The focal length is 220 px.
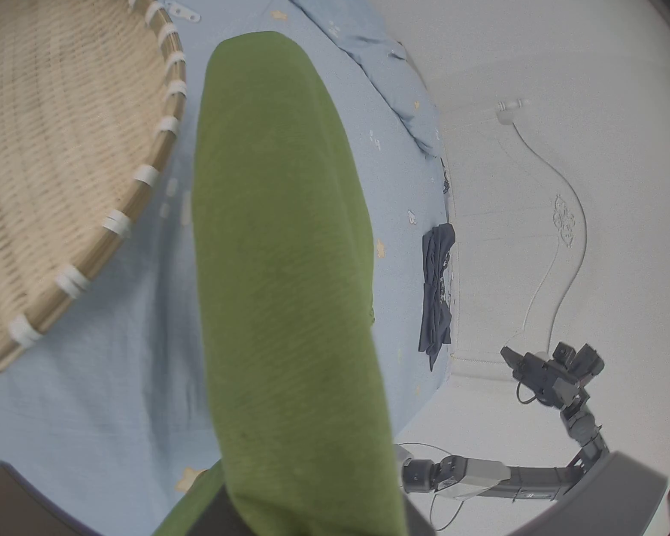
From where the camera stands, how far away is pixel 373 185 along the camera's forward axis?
41.5cm

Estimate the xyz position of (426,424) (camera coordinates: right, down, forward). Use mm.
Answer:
(328, 522, 628)

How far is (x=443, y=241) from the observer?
2.403 feet

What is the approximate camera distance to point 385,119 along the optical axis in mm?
525

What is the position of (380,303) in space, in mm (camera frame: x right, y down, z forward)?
(83, 63, 401)

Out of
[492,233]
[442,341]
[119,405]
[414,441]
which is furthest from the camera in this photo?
[492,233]

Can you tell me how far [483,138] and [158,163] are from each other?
4.647 ft

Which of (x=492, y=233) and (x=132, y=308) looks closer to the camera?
(x=132, y=308)

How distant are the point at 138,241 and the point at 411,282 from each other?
541 mm

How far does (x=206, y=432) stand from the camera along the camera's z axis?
0.140 meters

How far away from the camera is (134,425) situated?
0.317 feet

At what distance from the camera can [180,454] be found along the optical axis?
0.118 m

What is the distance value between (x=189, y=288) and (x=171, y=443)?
0.130 meters

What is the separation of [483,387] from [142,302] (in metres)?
1.115

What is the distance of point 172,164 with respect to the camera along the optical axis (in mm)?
140

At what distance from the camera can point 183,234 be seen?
14.7cm

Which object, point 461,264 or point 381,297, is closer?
point 381,297

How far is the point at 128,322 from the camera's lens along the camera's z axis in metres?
0.109

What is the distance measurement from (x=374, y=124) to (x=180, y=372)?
0.562 m

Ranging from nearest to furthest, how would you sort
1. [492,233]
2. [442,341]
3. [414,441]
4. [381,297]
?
[381,297] → [414,441] → [442,341] → [492,233]

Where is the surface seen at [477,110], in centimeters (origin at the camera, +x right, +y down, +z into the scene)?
(82.8, -90.3, 102.2)

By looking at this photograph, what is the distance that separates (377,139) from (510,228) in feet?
2.629

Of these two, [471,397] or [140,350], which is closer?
[140,350]
